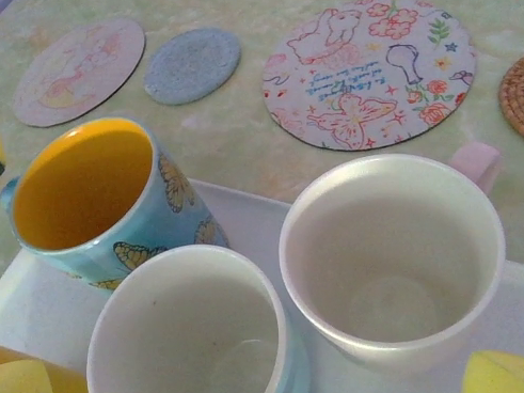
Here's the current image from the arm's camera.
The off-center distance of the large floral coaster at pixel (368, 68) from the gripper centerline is 99 mm to the right.
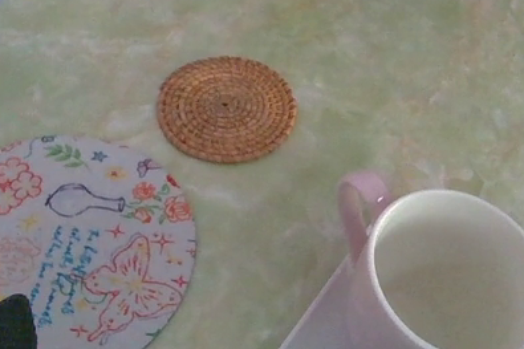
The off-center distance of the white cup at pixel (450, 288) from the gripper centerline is 92 mm to the right.
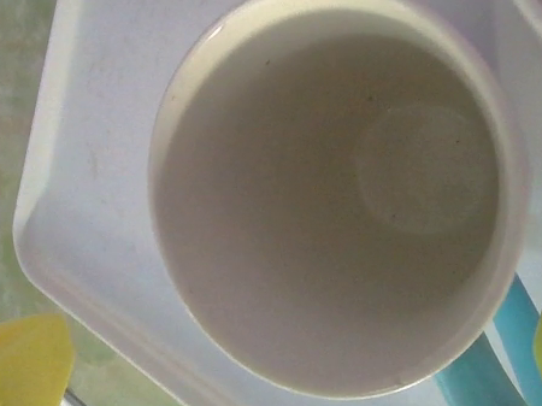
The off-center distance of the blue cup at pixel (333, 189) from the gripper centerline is 12 mm to the right.
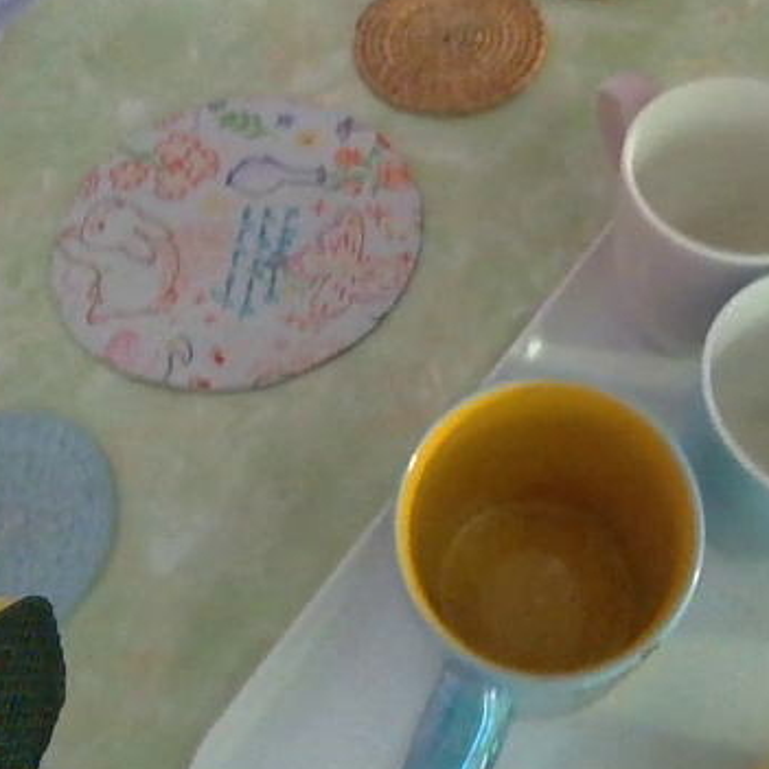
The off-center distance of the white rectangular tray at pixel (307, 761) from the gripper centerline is 58 mm to the left.
